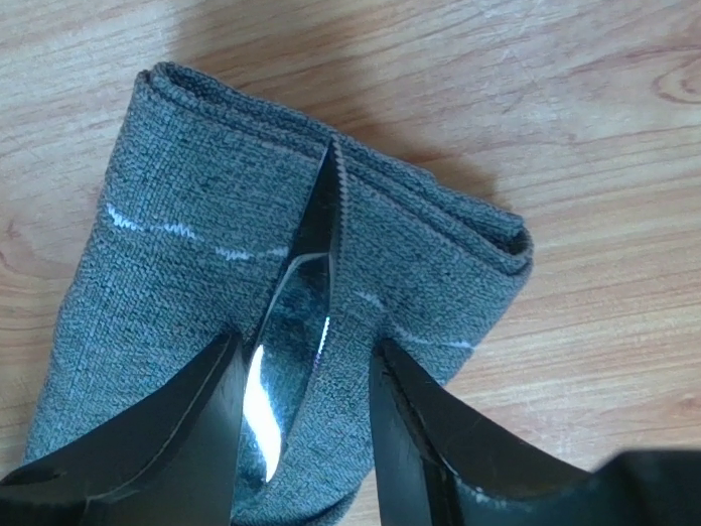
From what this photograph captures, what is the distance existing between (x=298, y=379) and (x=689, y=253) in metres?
0.10

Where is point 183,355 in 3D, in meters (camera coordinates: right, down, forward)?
(-0.038, 0.021, 0.144)

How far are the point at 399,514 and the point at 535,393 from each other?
0.10 meters

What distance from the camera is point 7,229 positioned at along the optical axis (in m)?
0.16

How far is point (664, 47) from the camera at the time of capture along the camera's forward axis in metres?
0.14

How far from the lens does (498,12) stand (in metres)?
0.14

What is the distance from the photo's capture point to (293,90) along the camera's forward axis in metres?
0.14

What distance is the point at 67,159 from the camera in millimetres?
148

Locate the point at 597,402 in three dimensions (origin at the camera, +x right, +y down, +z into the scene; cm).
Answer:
(7.1, 4.1, 19.2)

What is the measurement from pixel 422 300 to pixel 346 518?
109 millimetres

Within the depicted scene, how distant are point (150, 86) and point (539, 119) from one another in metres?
0.08

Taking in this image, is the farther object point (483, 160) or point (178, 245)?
point (483, 160)

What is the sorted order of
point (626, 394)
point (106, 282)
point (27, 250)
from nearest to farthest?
point (106, 282), point (27, 250), point (626, 394)

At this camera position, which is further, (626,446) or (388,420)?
(626,446)

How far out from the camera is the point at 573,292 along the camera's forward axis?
172 millimetres

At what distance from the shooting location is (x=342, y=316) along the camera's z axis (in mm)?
143

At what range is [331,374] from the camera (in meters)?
0.15

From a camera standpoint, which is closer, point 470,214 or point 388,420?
point 388,420

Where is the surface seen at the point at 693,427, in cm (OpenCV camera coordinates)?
(10.2, 4.9, 19.9)

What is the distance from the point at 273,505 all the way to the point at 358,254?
0.266 ft

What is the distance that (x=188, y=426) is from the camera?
92 mm

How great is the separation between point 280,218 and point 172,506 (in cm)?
6.5

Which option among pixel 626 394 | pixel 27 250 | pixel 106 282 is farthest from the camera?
pixel 626 394
